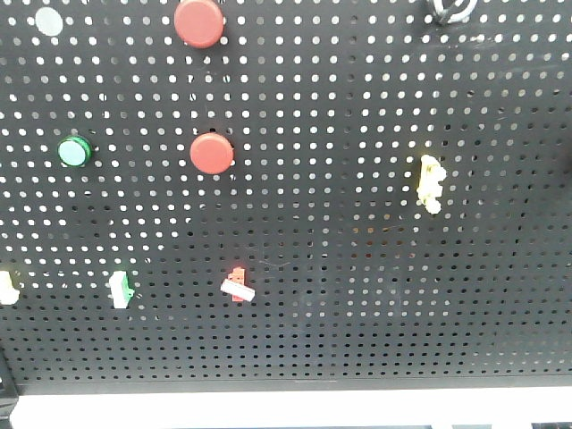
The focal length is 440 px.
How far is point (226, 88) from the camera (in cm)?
39.4
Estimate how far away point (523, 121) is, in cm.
41.7
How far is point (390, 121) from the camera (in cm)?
41.2
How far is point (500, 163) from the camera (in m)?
0.438
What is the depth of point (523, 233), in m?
0.472
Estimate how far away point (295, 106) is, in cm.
40.4
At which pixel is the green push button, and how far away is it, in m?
(73, 151), 0.406 m
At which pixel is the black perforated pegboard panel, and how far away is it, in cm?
(209, 195), 44.0 cm
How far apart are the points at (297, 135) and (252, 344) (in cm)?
26.1
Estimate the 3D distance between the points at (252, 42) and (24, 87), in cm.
20.6
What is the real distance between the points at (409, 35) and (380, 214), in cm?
17.2
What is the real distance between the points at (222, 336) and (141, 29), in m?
0.341
